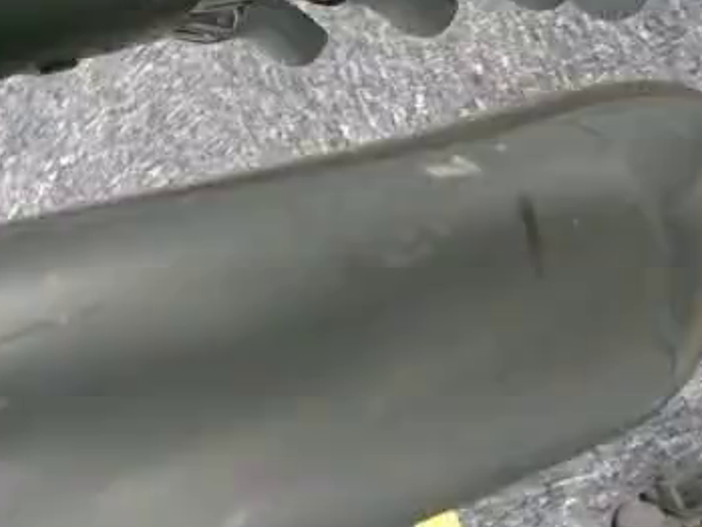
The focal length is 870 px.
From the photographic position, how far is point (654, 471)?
1.927 feet

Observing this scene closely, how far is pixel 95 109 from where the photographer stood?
891mm

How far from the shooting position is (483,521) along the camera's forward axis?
2.190 ft

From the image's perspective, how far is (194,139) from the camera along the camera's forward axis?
812 millimetres

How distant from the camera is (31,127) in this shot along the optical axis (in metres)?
0.947

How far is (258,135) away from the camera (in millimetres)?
771

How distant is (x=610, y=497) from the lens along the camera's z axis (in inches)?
23.98
